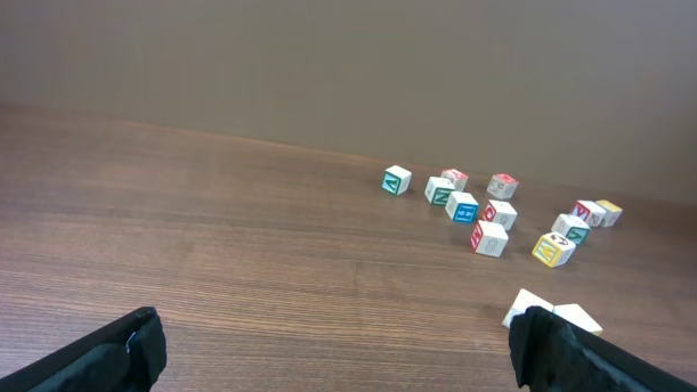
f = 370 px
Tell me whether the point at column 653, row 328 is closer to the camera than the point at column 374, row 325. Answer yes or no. No
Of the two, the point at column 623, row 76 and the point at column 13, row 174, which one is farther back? point at column 623, row 76
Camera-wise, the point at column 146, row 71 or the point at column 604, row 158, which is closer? point at column 146, row 71
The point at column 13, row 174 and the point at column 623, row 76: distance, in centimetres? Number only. 84.9
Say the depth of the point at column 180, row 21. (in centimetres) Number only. 51.4
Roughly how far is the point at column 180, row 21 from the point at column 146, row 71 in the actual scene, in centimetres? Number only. 9.4
